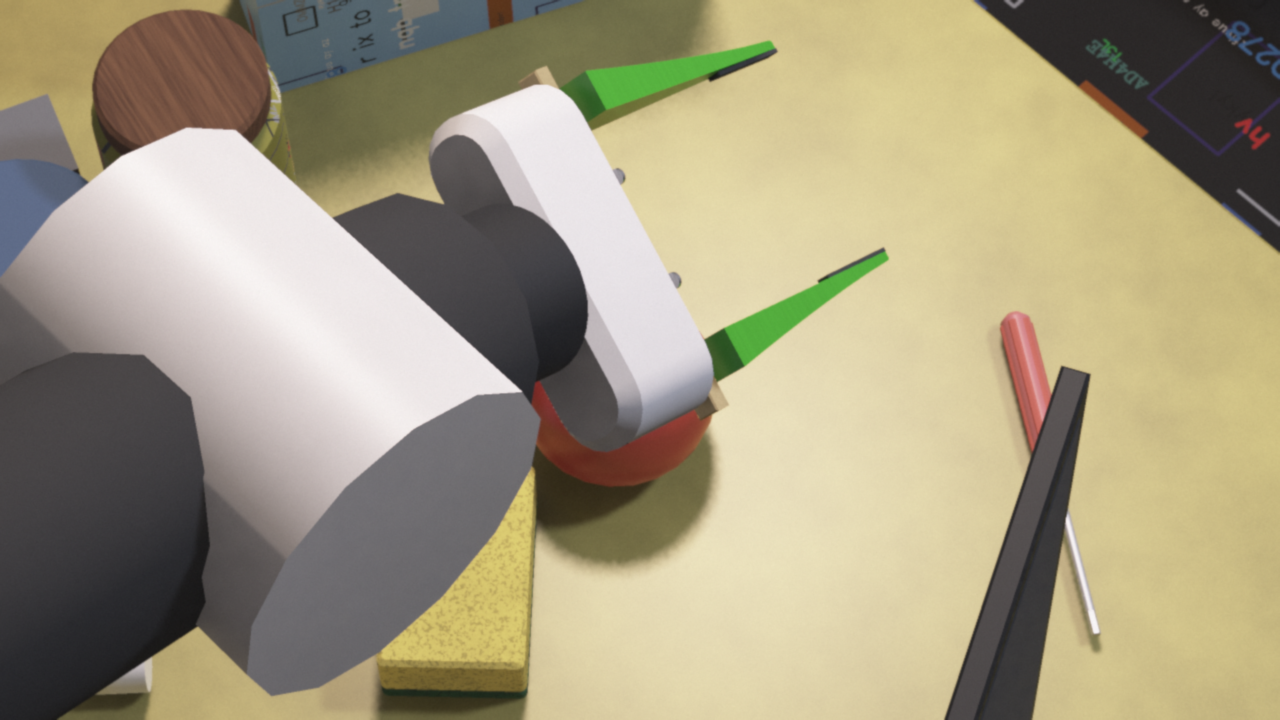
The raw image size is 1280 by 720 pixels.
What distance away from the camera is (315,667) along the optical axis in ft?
3.407

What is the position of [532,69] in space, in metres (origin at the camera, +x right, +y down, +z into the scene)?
(-0.045, -0.122, 1.681)

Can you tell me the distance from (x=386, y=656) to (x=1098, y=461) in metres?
0.296

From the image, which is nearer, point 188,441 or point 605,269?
point 188,441

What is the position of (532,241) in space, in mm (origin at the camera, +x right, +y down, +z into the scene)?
(-30, -33, 1100)

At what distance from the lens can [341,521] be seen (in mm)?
988

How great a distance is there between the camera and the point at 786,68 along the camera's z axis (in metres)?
1.678

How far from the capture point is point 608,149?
166.1 cm

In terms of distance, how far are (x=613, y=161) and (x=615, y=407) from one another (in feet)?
1.803

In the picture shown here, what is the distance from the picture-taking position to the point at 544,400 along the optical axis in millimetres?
1541

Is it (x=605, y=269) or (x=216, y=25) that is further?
(x=216, y=25)

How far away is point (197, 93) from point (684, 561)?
0.266 meters

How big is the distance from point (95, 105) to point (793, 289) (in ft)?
0.992

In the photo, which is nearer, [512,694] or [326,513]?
[326,513]

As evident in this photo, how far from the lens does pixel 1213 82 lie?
2.686m

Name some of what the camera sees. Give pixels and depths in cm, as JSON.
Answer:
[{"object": "screwdriver", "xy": [1032, 416], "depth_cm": 158.5}]

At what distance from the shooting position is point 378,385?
0.990m

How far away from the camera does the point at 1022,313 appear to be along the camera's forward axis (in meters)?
1.607
